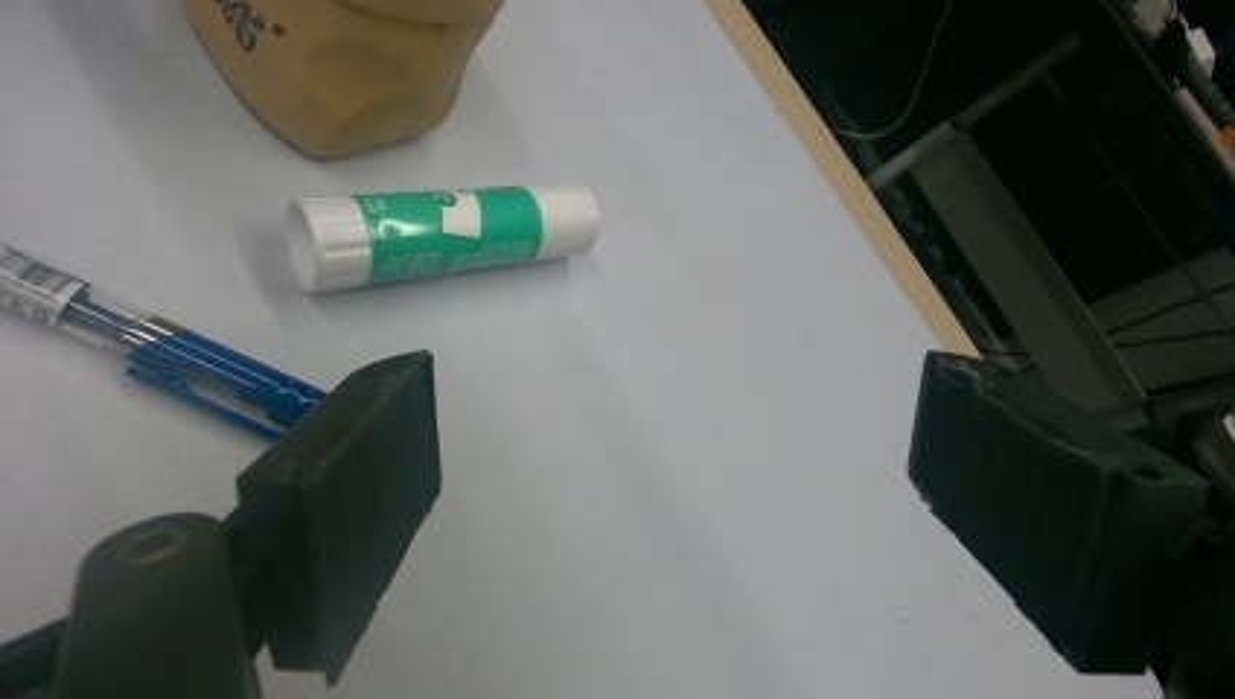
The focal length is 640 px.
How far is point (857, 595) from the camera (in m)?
0.244
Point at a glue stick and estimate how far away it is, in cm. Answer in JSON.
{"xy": [371, 240], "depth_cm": 16.7}
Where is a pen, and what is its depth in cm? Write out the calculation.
Position in the image: (182, 365)
Edge pixels: (136, 377), (163, 319)
Apparent size = √((163 − 136)² + (377 − 319)²) = 64 px
Actual size ≈ 1.4 cm
Distance from the camera = focal length × actual size ÷ apparent size = 640 × 1.4 ÷ 64 = 14.0 cm
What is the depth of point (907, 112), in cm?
153.5
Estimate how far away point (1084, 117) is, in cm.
128.6
